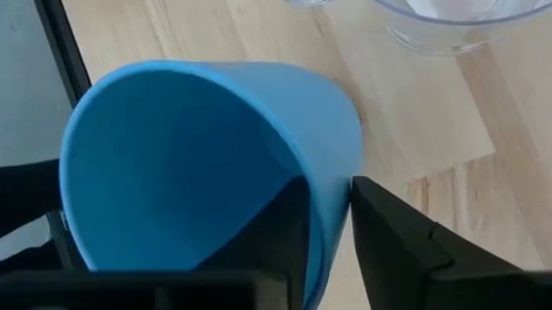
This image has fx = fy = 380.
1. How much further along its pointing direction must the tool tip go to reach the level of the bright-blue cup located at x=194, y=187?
2.4cm
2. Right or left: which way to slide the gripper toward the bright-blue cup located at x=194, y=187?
left
